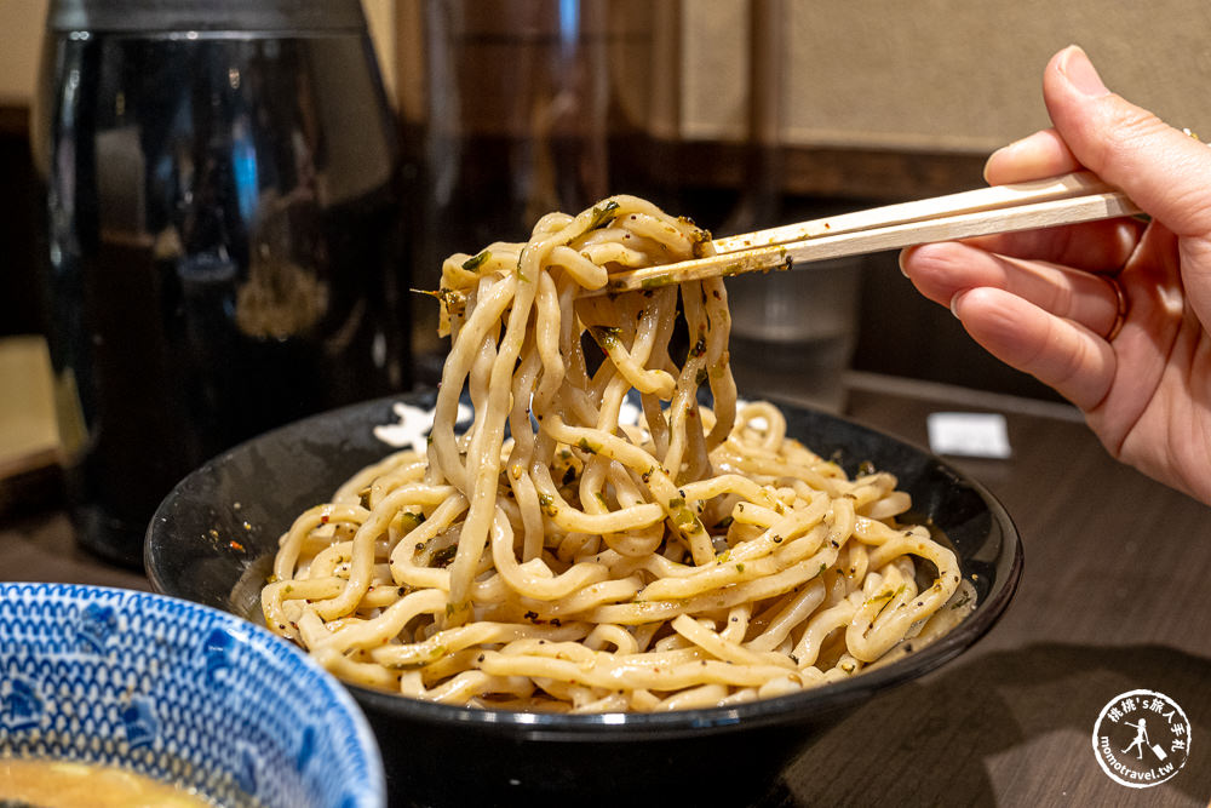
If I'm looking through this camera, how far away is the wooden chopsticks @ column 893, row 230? 41.6 cm
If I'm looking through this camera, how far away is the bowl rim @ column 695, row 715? 32.4 cm
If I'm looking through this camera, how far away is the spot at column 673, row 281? 41.3 cm
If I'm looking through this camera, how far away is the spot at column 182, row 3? 46.6 cm
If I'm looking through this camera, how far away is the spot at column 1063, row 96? 45.0 cm
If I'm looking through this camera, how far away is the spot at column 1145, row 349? 48.2 cm
